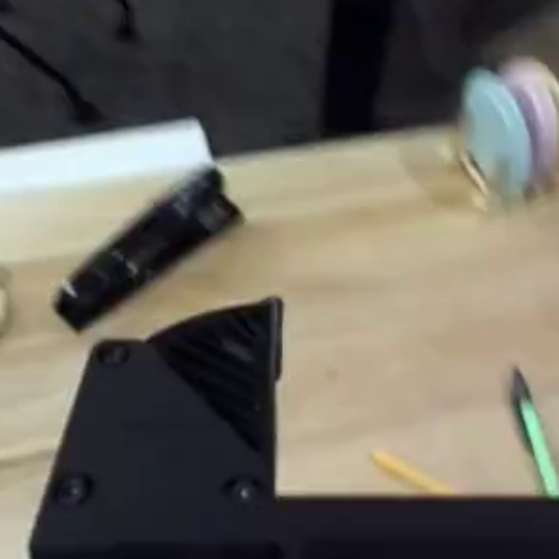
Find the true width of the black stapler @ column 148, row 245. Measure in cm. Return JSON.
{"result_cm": 5}
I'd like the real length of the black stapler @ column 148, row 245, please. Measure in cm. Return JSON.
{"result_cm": 18}
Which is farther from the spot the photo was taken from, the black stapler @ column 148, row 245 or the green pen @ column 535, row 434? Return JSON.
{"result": "black stapler"}
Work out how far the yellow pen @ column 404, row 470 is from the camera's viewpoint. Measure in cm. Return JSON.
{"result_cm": 49}
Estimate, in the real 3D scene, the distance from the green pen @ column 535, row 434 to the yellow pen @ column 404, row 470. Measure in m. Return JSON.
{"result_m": 0.10}
